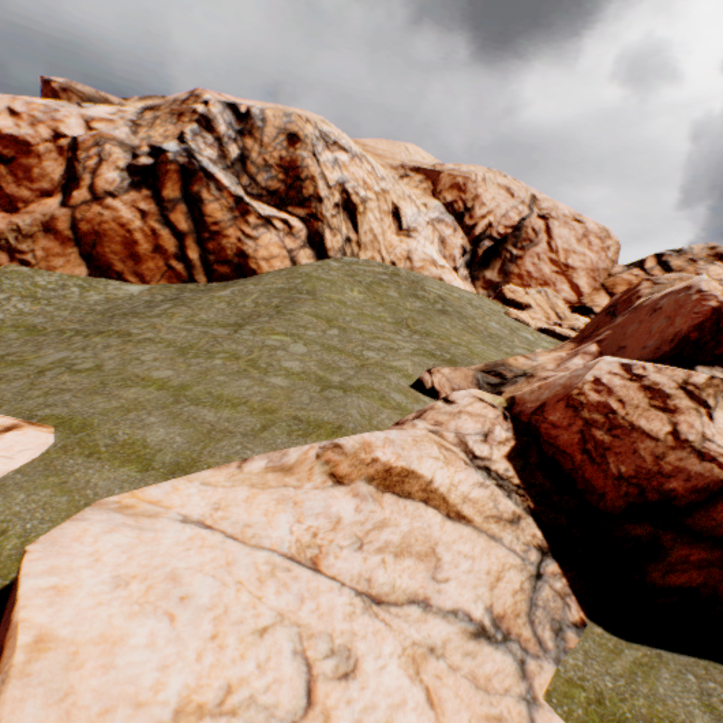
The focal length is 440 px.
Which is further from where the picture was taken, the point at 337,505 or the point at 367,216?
the point at 367,216

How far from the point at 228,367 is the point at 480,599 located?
1117 centimetres

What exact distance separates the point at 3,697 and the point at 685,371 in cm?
1190

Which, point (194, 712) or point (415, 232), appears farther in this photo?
point (415, 232)

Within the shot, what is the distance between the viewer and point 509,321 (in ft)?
103

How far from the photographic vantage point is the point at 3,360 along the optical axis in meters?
16.7

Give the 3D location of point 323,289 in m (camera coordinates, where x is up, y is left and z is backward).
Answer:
(4.19, 2.14, -26.19)

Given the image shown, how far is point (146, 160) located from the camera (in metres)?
30.1

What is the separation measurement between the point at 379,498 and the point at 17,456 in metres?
7.59

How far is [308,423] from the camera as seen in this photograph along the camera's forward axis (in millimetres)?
11530

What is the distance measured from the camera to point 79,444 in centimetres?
1000

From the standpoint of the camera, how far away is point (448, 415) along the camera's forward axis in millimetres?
11289

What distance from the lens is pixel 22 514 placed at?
772 cm

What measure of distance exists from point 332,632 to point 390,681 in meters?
0.98

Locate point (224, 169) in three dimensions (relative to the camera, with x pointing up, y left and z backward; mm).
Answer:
(13543, 9621, -32248)

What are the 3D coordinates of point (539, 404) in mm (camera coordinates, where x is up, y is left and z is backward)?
(-1079, -4448, -10582)

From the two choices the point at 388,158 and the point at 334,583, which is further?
the point at 388,158

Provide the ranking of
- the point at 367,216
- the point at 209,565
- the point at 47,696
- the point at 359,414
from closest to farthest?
1. the point at 47,696
2. the point at 209,565
3. the point at 359,414
4. the point at 367,216

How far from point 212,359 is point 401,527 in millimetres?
10683

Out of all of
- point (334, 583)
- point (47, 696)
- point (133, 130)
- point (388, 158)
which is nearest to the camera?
point (47, 696)

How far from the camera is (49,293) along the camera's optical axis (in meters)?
26.5

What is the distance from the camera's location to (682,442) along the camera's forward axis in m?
8.19

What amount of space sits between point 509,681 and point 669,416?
6003 millimetres
